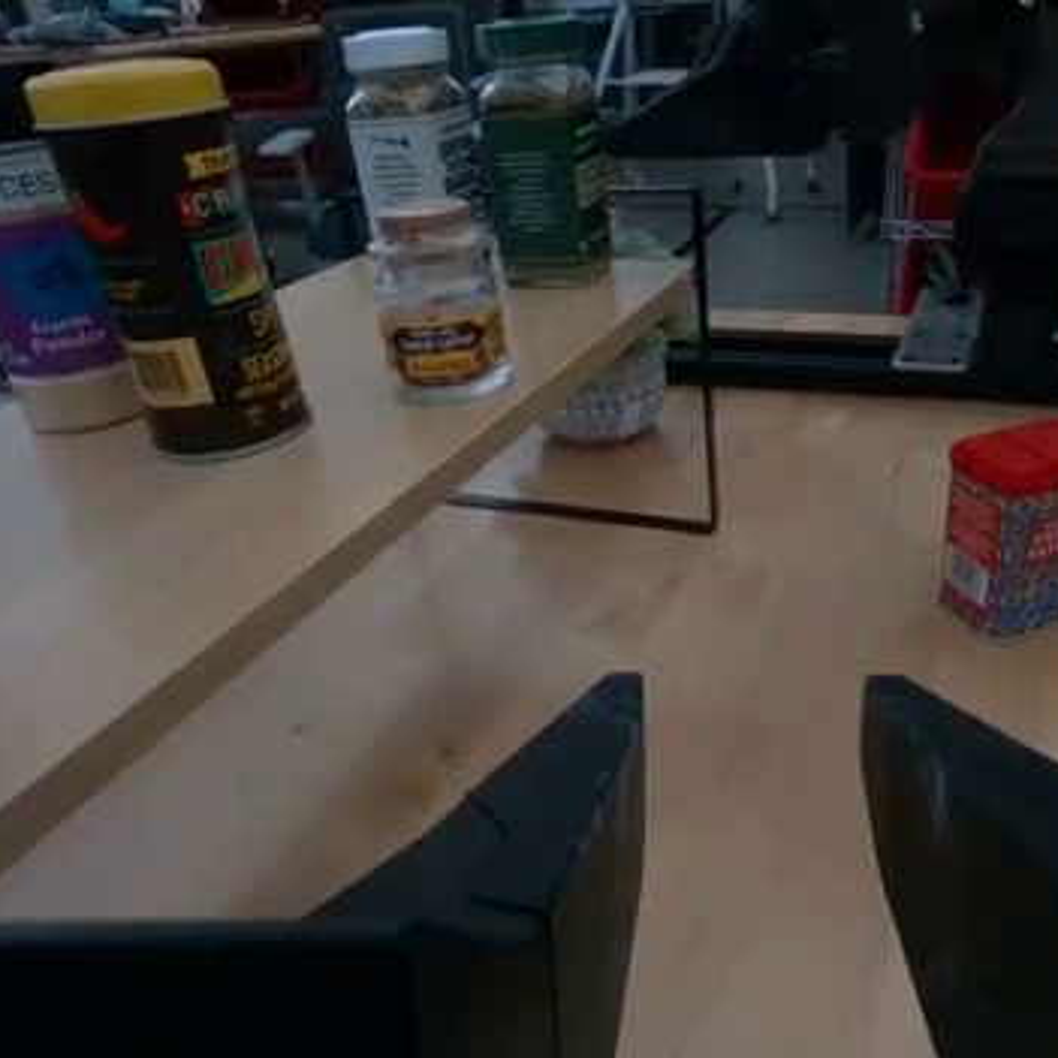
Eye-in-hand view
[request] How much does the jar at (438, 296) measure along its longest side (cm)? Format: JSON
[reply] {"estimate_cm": 6.3}
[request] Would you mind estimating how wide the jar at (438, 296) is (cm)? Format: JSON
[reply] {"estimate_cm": 3.8}
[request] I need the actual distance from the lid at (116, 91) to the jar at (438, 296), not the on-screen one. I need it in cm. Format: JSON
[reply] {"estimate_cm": 10.1}
